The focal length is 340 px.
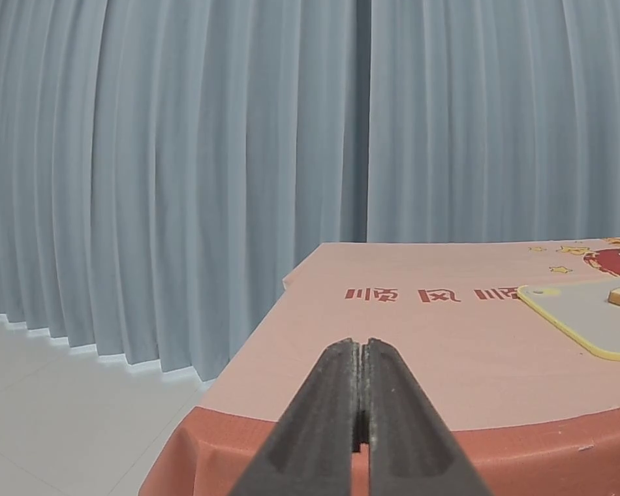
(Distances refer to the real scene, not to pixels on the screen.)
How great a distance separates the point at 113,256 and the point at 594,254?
171.6cm

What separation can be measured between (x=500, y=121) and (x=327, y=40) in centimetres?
70.7

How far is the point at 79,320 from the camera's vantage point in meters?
1.611

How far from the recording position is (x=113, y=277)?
1503 mm

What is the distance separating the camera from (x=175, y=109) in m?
1.285

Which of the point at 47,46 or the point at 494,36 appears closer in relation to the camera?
the point at 494,36

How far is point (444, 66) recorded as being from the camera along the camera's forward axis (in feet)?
3.455

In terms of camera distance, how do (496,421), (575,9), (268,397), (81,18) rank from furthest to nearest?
(81,18)
(575,9)
(268,397)
(496,421)

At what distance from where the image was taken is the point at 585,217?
1055 millimetres

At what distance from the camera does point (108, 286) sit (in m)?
1.516

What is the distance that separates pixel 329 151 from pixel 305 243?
0.346 m

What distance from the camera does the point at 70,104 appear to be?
4.474ft

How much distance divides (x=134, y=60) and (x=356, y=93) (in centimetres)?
100.2

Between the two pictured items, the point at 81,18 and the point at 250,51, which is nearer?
the point at 250,51

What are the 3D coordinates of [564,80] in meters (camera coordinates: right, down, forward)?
(0.964, -0.596, 0.955)

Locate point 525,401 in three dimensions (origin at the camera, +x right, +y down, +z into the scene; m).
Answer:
(0.142, 0.113, 0.202)

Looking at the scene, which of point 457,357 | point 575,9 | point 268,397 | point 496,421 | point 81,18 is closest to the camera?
point 496,421

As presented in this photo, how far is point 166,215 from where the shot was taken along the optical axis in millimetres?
1375

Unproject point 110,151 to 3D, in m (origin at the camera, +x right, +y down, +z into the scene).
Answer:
(-0.900, -0.390, 1.367)

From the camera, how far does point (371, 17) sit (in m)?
1.019

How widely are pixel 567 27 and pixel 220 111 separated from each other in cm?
143.6

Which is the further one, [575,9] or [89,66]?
[89,66]

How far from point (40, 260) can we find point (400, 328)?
1957 mm
